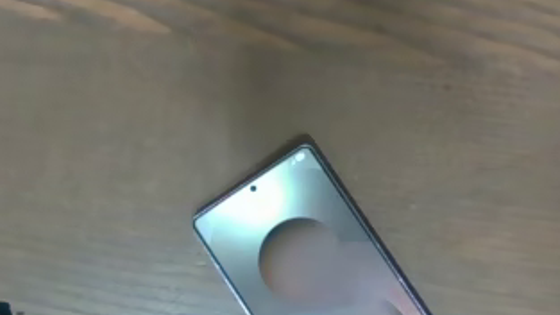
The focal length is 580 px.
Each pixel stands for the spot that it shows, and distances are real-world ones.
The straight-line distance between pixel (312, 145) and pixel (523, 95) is 12.8 centimeters.
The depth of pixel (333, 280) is 30.9 centimeters.
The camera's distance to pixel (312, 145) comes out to 32.7 centimeters.
